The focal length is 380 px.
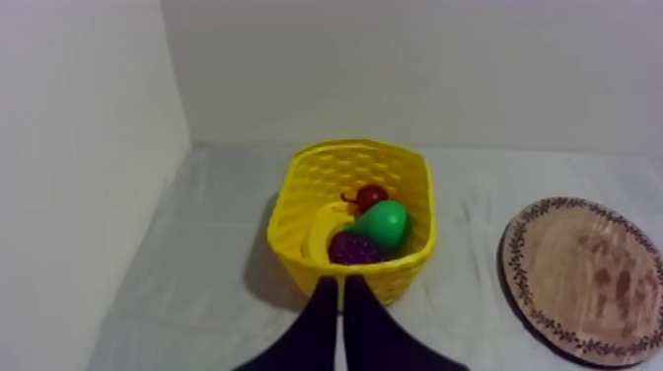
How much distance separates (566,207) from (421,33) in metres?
0.391

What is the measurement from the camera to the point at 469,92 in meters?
0.660

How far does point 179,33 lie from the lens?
615 millimetres

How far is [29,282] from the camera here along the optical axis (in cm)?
30.2

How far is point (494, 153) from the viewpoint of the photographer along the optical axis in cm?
71.1

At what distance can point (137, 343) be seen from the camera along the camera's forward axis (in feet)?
1.362

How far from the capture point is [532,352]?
1.260 ft

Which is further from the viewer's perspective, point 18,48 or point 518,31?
point 518,31

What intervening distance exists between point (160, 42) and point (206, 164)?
0.251m

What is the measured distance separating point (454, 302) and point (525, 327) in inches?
4.00

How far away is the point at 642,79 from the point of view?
585 millimetres

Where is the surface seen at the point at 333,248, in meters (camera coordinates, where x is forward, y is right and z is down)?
(0.480, 0.003, 0.075)

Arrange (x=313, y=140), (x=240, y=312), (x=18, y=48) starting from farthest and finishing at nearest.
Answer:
1. (x=313, y=140)
2. (x=240, y=312)
3. (x=18, y=48)

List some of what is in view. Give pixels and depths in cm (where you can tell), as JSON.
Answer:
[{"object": "banana", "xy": [321, 236]}, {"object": "small red fruit", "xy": [372, 195], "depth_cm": 56.1}, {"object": "green pear", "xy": [385, 224], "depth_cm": 48.8}]

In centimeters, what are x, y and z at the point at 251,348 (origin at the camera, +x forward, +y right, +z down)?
(42.0, -9.5, 19.1)

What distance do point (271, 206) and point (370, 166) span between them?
0.566 ft

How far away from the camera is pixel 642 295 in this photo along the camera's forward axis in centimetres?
41.0

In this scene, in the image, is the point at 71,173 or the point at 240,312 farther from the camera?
the point at 240,312
